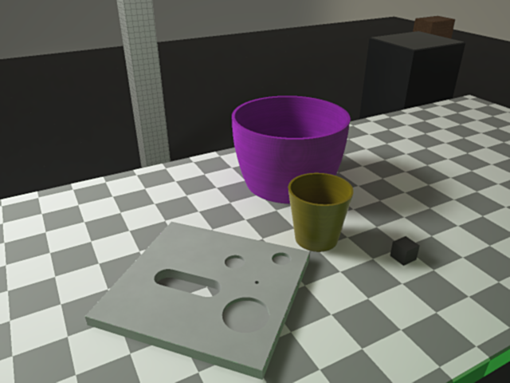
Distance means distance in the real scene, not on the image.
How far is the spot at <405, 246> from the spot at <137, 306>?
33.2 centimetres
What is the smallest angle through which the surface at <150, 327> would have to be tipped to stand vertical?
90 degrees
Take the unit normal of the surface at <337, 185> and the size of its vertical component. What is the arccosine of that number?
81 degrees
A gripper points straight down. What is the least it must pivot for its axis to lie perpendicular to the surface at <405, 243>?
1 degree
